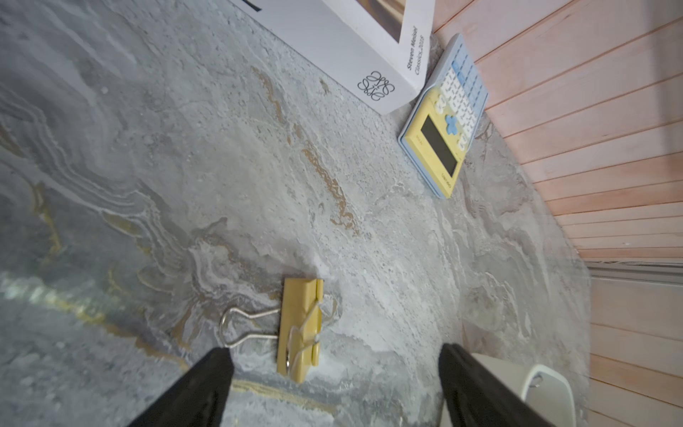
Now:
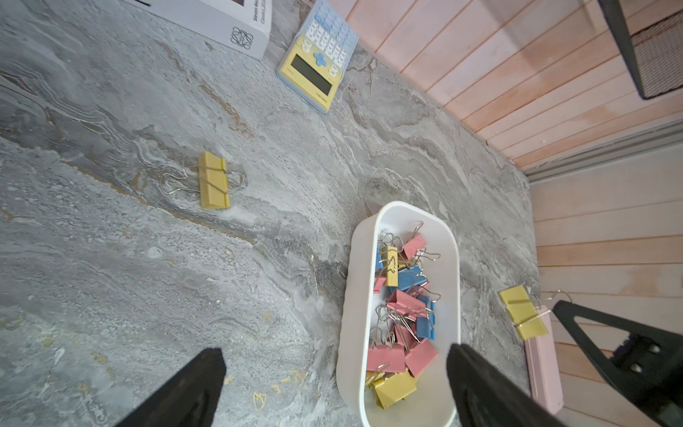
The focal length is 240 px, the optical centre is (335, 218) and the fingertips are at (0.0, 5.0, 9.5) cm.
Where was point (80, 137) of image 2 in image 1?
[96, 246]
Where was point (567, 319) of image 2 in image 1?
out of view
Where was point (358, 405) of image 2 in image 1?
out of view
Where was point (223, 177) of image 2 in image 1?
[315, 313]
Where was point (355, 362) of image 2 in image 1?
out of view
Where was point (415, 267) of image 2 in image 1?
out of view
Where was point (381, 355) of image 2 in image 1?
out of view
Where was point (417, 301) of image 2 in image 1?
out of view
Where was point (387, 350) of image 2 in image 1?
out of view
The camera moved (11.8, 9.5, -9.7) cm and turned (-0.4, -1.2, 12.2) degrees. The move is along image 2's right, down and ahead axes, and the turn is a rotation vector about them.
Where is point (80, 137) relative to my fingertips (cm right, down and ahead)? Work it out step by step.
Same point in image 1: (96, 246)
Lens distortion: small
Without the rotation = (96, 246) rotated by (0.4, 1.2, -12.2) degrees = (117, 292)
Shift in y = 292 - 137 = 155 px
Pixels from centre = 292 - 218 = 74 px
Depth = (focal length × move down - pixels from centre × move ahead) / shift = (240 × 9.5 - 74 × (-9.7)) / 155 = (2280 - (-717.8)) / 155 = 2997.8 / 155 = 19.3 cm
Right of the camera ≈ -20.6 cm
Down from the camera ≈ -6.2 cm
From the fingertips = (right, down, depth) - fingertips = (-20.6, -6.2, 19.3) - (0.0, 5.0, 9.5) = (-20.6, -11.2, 9.8) cm
Would the fingertips close on that exact spot? no
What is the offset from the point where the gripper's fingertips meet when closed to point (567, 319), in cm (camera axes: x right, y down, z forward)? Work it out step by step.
Same point in image 1: out of view, so can't triangulate
Depth by eye ≈ 23.3 cm
Right of the camera ≈ 22.7 cm
Down from the camera ≈ 9.1 cm
From the fingertips = (right, down, depth) - fingertips = (22.7, 9.1, 23.3) - (0.0, 5.0, 9.5) = (22.7, 4.1, 13.8) cm
Would the fingertips close on that exact spot? no
